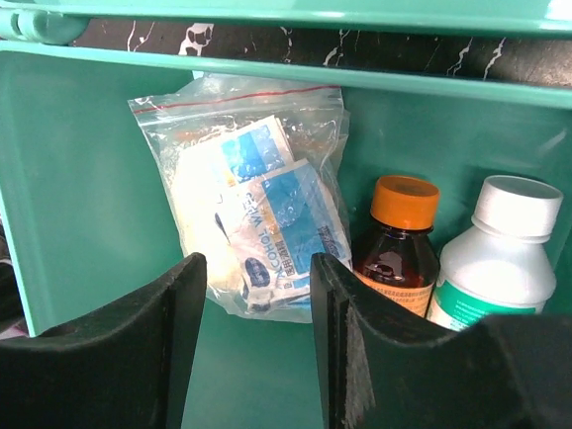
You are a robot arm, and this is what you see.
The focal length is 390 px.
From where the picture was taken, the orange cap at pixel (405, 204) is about 168 millimetres away.
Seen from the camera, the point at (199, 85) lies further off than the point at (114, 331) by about 101 millimetres.
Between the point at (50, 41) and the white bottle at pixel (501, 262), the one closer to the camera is the point at (50, 41).
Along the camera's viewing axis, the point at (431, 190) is 173 millimetres out.
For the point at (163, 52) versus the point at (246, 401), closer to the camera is the point at (246, 401).
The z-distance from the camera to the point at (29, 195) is 151 millimetres.
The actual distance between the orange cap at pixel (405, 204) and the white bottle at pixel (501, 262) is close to 44 millimetres.
